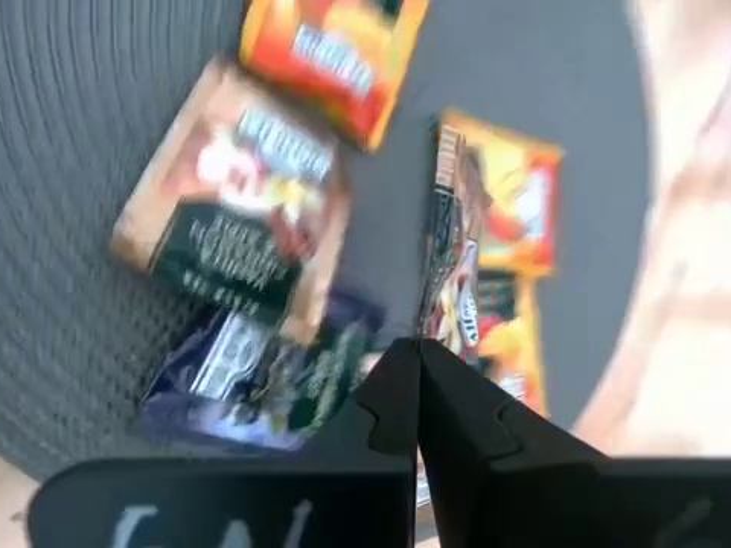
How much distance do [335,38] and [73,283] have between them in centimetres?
12.1

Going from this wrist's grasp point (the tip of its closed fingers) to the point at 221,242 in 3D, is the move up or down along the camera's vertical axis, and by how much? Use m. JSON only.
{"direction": "up", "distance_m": 0.029}

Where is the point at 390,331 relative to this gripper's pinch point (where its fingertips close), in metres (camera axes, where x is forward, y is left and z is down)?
(0.088, 0.002, 0.003)

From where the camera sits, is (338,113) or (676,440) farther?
(676,440)

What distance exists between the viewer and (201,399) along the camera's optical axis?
5.83 inches

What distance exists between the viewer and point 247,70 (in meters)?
0.17

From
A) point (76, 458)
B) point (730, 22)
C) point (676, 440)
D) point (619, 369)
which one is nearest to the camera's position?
point (76, 458)

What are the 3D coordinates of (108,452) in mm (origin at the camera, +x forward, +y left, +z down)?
(144, 75, 52)

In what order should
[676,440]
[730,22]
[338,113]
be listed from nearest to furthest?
[338,113], [676,440], [730,22]

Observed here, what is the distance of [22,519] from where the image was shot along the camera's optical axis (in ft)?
0.44

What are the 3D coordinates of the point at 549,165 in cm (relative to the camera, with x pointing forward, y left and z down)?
(24.4, -9.2, -5.4)

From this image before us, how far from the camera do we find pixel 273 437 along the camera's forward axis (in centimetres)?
16.6

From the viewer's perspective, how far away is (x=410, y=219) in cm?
20.5

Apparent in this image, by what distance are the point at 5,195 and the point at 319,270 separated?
0.09 m

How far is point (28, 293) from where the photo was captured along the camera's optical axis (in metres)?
0.14

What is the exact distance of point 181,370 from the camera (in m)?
0.15

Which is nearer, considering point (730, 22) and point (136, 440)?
point (136, 440)

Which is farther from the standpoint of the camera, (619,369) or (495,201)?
(619,369)

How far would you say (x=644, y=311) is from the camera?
0.989 ft

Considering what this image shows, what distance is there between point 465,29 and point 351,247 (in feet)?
0.39

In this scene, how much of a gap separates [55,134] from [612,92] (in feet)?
0.92

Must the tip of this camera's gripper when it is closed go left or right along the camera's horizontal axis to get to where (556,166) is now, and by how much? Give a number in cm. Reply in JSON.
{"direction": "right", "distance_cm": 8.5}

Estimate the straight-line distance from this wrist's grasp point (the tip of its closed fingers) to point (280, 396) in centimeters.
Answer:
7.3

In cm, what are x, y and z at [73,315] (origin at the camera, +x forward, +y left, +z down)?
(14.1, 8.3, 1.2)

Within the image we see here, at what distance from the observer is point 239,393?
154 mm

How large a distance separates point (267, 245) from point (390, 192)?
2.60 inches

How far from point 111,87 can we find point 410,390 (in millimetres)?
132
